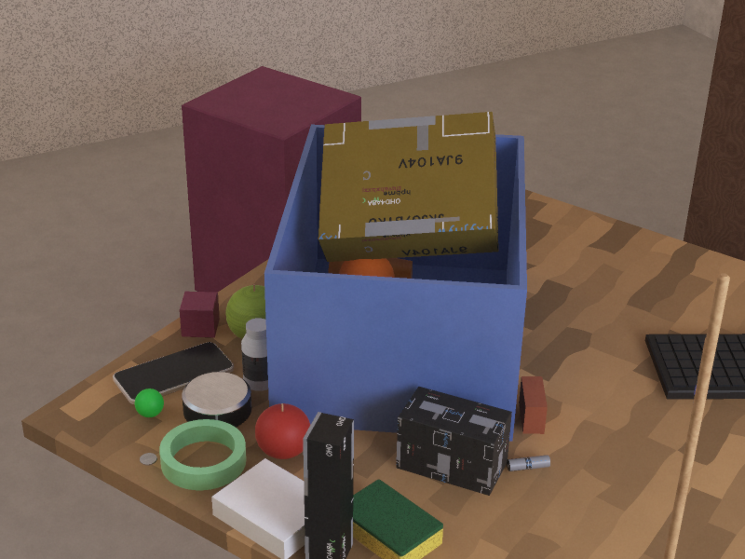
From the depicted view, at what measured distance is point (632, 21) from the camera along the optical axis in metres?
5.042

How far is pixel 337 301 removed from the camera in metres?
1.442

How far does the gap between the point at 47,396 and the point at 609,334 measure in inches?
67.12

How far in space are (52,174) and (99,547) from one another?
170.8 centimetres

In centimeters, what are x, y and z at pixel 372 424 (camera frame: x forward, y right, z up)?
(153.4, 0.1, -17.8)

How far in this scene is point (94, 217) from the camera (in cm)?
374.1

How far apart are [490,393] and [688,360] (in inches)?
12.62

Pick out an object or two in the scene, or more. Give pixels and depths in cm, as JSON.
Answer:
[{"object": "sponge", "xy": [393, 524], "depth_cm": 135.9}, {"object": "phone", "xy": [172, 371], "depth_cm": 162.3}]

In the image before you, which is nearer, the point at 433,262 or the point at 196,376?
the point at 196,376

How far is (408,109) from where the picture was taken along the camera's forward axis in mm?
4427

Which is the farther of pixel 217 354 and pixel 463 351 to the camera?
pixel 217 354

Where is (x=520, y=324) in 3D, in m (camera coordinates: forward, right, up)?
(1.435, 0.170, -0.052)

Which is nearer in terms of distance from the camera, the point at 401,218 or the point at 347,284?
the point at 347,284

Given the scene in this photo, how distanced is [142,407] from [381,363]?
0.304 m

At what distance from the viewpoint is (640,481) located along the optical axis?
1.469 meters

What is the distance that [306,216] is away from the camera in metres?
1.717

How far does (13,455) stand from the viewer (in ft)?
9.255

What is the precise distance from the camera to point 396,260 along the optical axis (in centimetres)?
173.1
